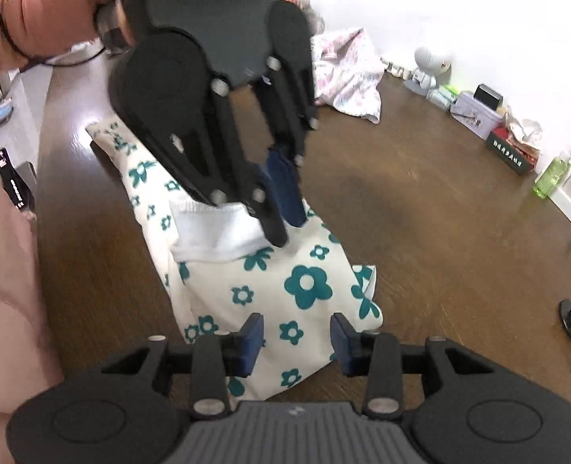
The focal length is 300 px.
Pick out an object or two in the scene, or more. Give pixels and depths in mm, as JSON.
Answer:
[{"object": "green bottle", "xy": [548, 175], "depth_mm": 368}, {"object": "brown table", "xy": [437, 236], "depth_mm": 290}, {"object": "pink floral garment", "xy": [347, 79], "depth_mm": 448}]

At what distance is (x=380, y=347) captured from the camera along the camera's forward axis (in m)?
0.082

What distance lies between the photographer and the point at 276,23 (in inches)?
5.36

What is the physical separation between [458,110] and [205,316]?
60.2cm

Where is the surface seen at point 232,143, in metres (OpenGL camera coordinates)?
(-0.025, 0.042, -0.135)

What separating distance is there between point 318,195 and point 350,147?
0.110 m

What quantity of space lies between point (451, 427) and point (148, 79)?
0.141m

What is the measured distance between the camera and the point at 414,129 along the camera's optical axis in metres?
0.440

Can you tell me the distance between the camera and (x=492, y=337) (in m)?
0.218

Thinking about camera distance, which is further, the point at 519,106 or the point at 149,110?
the point at 519,106

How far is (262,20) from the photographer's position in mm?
128

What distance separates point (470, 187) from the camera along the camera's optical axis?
0.360 metres

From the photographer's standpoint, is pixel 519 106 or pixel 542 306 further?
pixel 519 106

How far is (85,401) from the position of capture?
4.8cm

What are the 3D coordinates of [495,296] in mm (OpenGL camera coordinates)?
(218, -65, -248)

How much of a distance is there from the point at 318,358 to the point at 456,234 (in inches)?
8.70

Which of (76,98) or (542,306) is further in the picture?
(76,98)

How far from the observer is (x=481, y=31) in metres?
0.418
